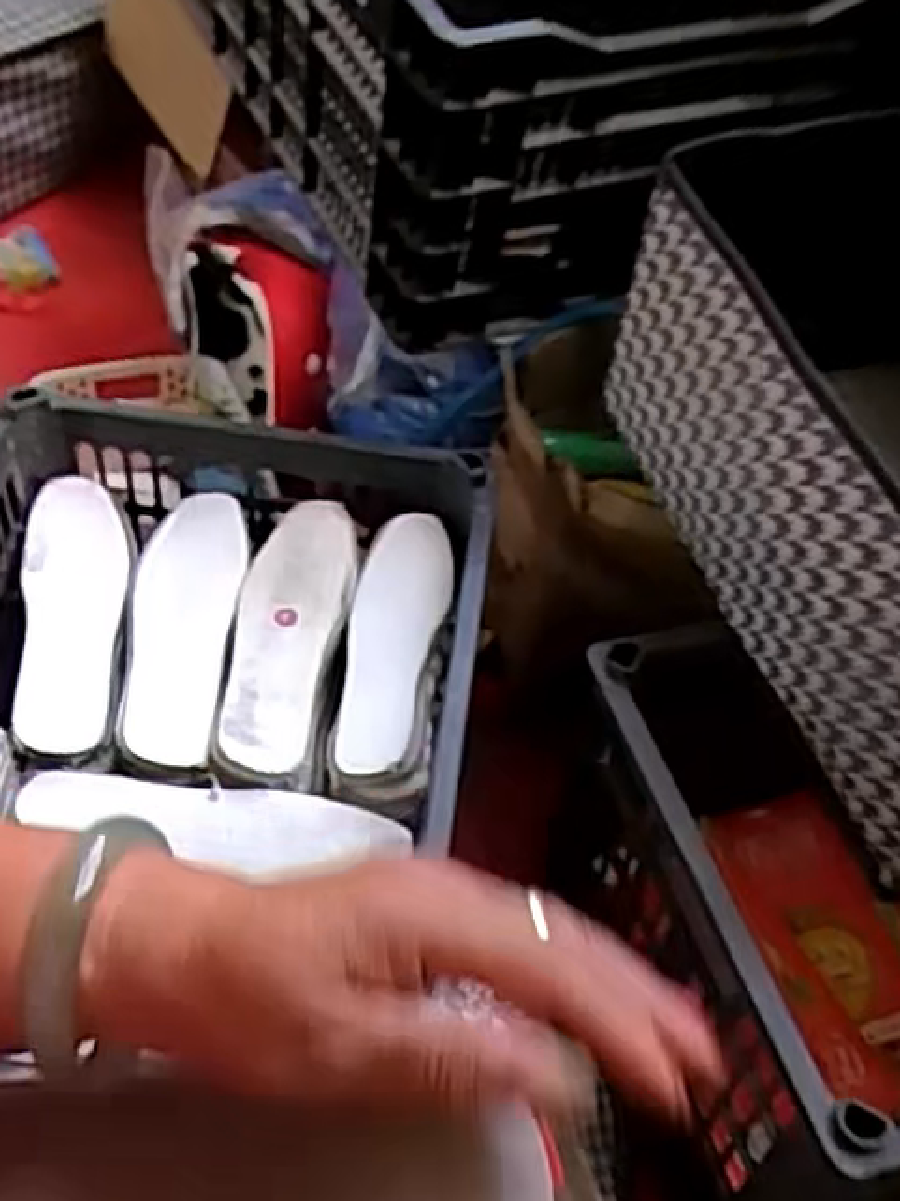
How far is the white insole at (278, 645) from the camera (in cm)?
80.0
